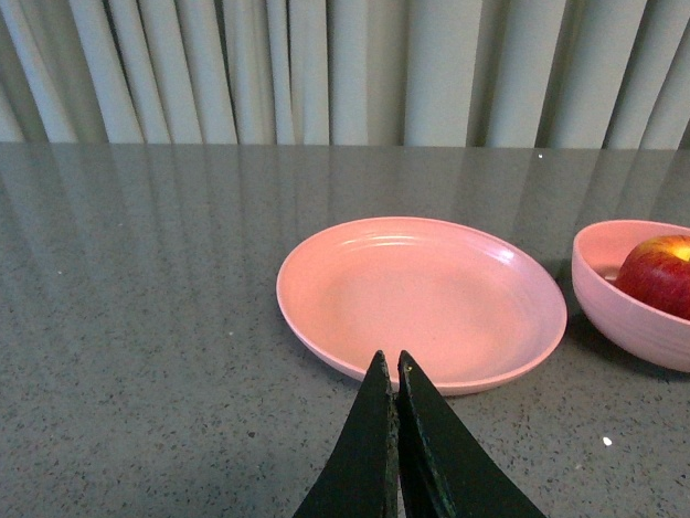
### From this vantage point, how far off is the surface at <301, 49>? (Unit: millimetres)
588 mm from the camera.

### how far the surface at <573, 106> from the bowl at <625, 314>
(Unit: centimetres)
50.8 cm

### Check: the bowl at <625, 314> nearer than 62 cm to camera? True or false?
true

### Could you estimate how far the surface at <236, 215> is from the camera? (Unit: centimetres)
45.8 cm or so.

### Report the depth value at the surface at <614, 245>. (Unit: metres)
0.336 m, roughly.

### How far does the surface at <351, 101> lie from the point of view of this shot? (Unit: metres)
It's about 0.639 m away.

